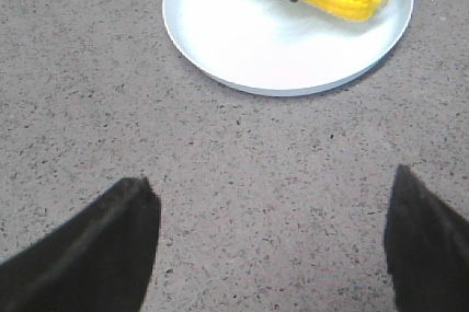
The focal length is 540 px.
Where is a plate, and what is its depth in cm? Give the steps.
Location: (263, 43)
Endpoints: (165, 25), (411, 12)
Size in the image = √((411 − 165)² + (25 − 12)²) = 246 px
True size ≈ 17.5 cm
Distance = focal length × true size ÷ size in the image = 540 × 17.5 ÷ 246 = 38.4 cm
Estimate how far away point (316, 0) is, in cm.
37.1
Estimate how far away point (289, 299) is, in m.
0.28
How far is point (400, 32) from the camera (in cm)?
36.9
